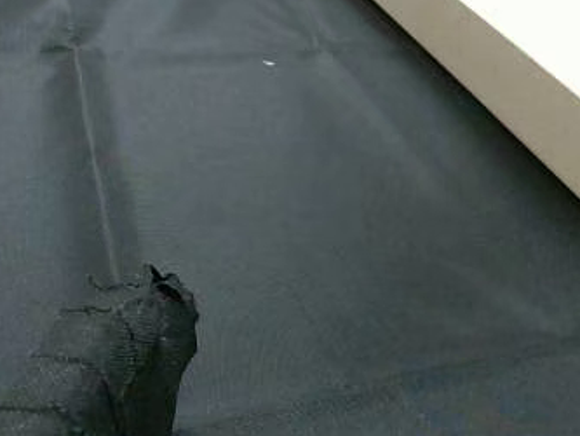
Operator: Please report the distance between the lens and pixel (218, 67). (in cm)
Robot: 33.9 centimetres.
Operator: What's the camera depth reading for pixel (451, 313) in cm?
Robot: 22.9 centimetres.
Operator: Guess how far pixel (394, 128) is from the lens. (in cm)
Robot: 31.8 centimetres.
